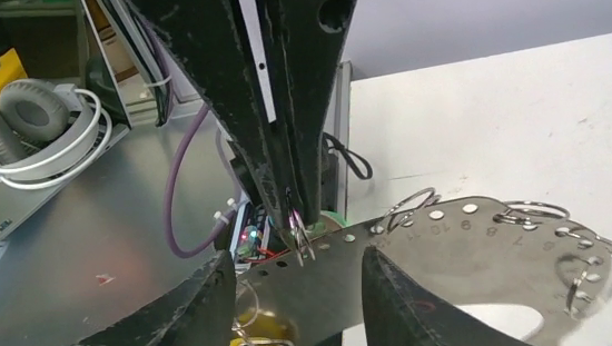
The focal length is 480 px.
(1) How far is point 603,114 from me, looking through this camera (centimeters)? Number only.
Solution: 52
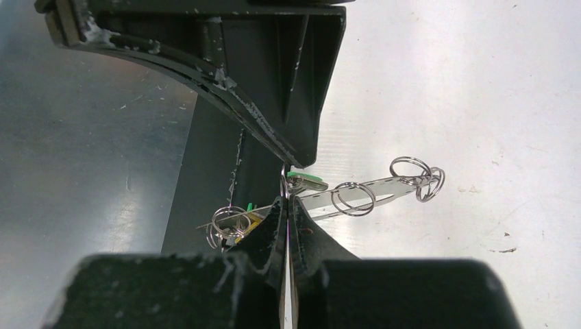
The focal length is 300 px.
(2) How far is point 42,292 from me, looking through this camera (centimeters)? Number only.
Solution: 31
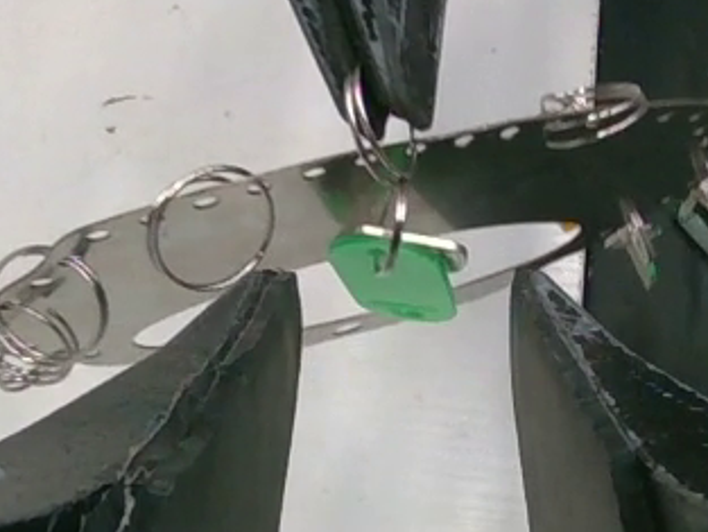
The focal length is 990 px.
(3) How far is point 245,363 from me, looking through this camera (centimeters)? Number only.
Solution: 11
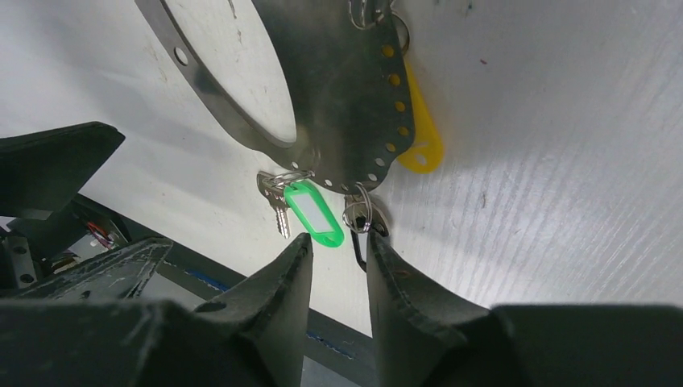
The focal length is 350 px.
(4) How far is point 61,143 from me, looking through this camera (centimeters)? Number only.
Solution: 16
